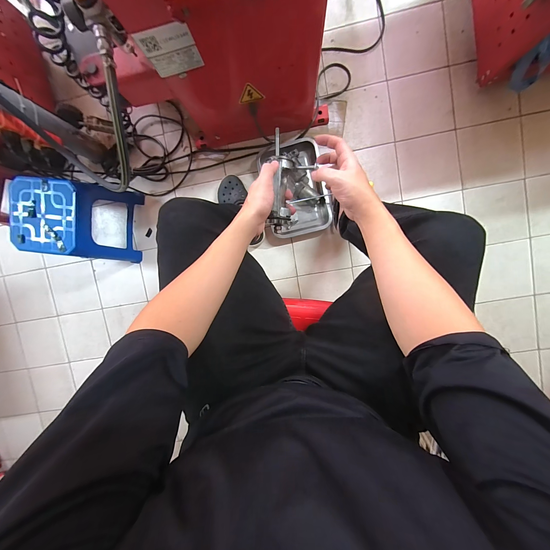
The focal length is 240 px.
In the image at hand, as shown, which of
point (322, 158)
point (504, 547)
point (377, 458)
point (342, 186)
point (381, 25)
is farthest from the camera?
point (381, 25)

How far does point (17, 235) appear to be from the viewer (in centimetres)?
69.5

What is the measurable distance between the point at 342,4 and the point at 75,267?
4.586 feet

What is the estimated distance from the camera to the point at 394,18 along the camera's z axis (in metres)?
0.791

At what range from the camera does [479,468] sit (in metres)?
0.188

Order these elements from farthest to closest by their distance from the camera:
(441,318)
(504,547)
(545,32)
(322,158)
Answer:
(545,32) → (322,158) → (441,318) → (504,547)

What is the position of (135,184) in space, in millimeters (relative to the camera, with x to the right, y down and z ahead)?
(-529, -344, 893)

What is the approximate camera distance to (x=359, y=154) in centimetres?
84.0

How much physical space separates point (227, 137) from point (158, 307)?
0.802m

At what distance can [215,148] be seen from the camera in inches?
34.32

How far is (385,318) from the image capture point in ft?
1.111

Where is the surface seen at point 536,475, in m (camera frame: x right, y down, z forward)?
(0.183, 0.141, 0.166)

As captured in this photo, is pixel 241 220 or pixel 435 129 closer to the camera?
pixel 241 220

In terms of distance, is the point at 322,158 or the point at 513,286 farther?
the point at 513,286

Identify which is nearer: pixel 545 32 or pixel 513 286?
pixel 545 32

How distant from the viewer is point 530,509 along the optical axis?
0.155m

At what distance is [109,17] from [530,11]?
0.930 meters

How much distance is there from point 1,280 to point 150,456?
4.404 ft

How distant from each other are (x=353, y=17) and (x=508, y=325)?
1.218 meters

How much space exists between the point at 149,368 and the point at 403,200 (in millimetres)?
901

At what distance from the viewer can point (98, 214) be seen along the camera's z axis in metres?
0.942

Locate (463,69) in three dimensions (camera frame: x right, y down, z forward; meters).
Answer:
(0.635, -0.694, 0.794)

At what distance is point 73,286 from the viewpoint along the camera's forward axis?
39.33 inches
